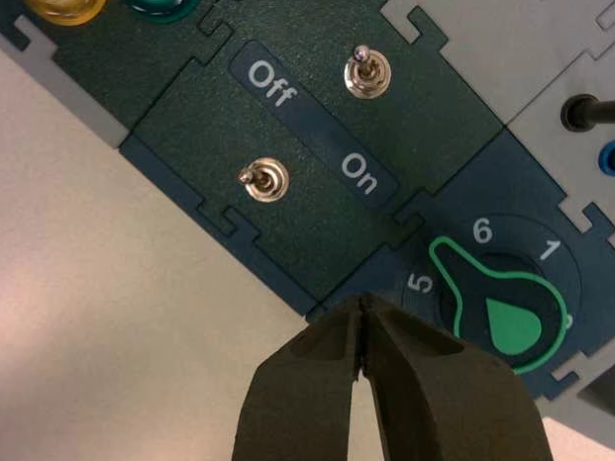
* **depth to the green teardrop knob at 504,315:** 0.147 meters
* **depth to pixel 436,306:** 0.170 meters
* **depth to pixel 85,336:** 0.286 meters
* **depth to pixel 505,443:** 0.067 meters
